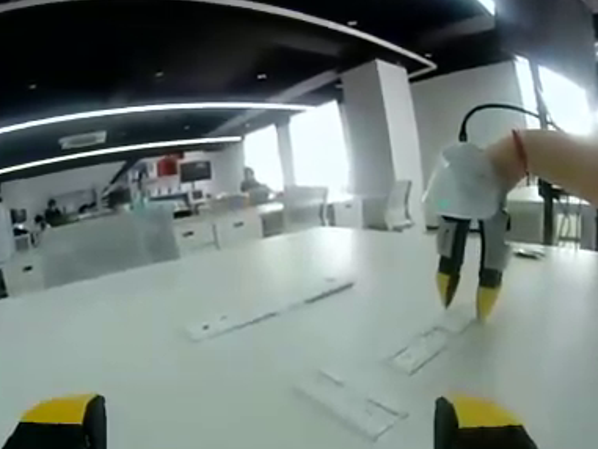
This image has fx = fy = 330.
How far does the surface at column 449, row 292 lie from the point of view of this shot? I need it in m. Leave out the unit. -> 0.372
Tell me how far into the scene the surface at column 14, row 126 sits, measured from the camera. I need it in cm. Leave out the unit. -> 320.3
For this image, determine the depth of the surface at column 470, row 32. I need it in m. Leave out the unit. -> 3.125
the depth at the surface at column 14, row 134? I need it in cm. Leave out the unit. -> 346.4
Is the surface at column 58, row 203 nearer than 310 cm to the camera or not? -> No.
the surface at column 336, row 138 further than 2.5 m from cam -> Yes.
